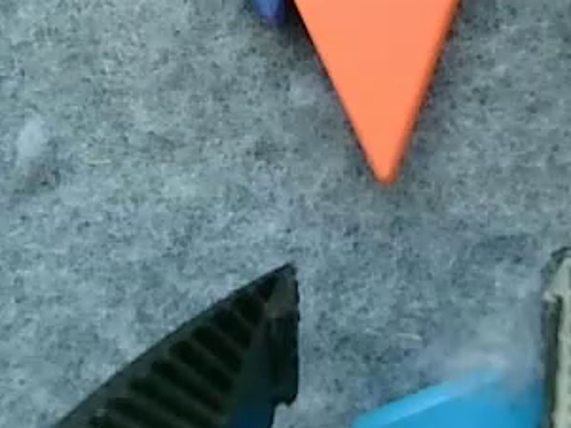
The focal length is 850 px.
Prompt: Camera-to-pixel (x=88, y=131) range? Answer in a sentence.
Response: The camera's distance to pixel (x=88, y=131) comes out to 14.1 cm.

Prompt: Tell me the distance from the camera to pixel (x=128, y=53). Answer in a sentence.
Response: The picture puts pixel (x=128, y=53) at a depth of 14.0 cm.

Prompt: So how far away from us is pixel (x=173, y=241) in this picture? Answer in a sentence.
Response: The camera depth at pixel (x=173, y=241) is 13.8 cm.

Prompt: How far is pixel (x=148, y=14) from me, looking through this camera? Answer in a sentence.
Response: In camera coordinates, pixel (x=148, y=14) has a depth of 14.0 cm.

